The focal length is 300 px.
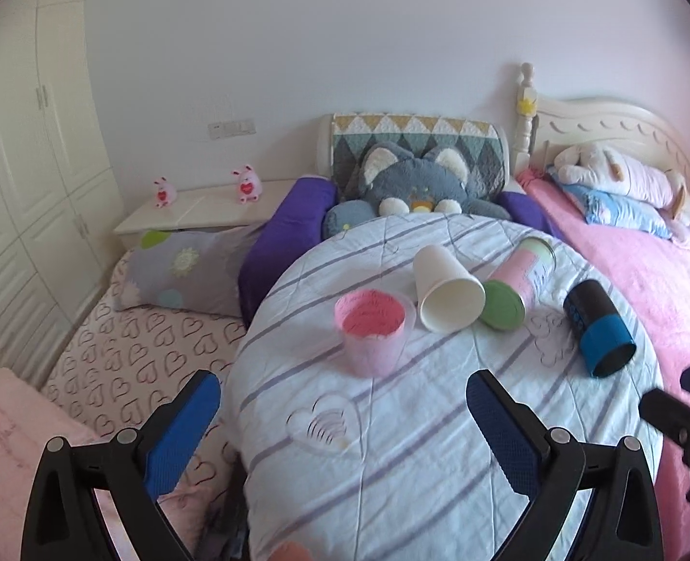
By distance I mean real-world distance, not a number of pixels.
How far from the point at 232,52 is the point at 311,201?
865 mm

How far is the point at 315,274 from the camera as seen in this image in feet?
1.312

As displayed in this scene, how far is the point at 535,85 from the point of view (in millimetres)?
867

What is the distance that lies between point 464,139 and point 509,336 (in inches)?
36.99

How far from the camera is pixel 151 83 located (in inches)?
41.47

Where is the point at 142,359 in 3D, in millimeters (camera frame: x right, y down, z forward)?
(-671, 260, 801)

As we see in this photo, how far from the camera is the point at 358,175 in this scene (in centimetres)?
103.7

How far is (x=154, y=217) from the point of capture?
1220mm

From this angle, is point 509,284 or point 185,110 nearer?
point 509,284

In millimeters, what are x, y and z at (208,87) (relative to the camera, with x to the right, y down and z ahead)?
(-641, -918, 1085)

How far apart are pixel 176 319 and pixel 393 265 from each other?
33.95 inches

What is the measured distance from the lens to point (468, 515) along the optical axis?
0.162m

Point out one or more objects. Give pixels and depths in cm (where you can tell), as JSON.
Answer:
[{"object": "grey plush cat", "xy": [415, 186], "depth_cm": 92.6}, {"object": "pink-and-green canister", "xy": [517, 285], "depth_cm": 27.4}, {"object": "pink measuring cup", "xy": [371, 333]}, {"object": "round table", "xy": [396, 452], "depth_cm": 21.3}, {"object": "black-and-blue cup", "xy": [596, 329], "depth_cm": 23.4}, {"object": "white paper cup", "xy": [447, 297], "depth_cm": 30.2}]

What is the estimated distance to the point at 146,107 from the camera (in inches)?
44.77

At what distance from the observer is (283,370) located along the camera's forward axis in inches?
11.13

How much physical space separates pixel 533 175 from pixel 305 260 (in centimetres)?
118.9

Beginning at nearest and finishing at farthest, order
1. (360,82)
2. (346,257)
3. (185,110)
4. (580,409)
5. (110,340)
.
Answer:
(580,409) → (346,257) → (110,340) → (360,82) → (185,110)

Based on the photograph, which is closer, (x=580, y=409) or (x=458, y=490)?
(x=458, y=490)
